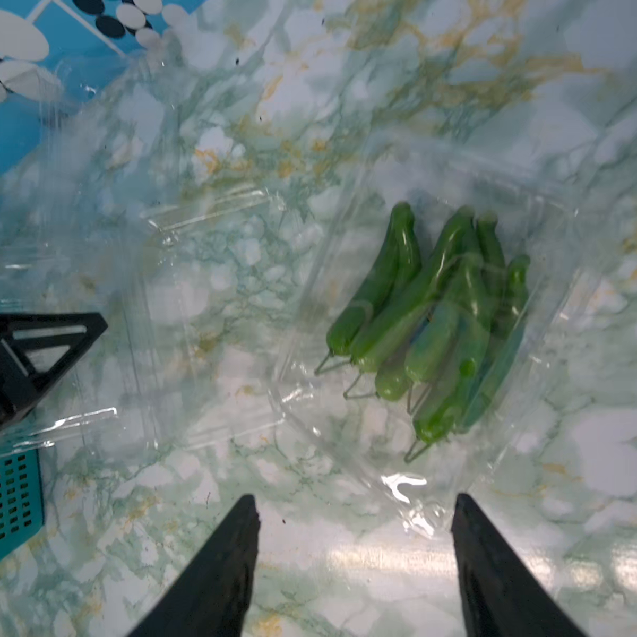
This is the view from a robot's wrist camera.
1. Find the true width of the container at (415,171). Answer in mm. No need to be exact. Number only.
165
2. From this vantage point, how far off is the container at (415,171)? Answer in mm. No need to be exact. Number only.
235
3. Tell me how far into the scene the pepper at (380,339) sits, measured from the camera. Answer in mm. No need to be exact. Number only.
201
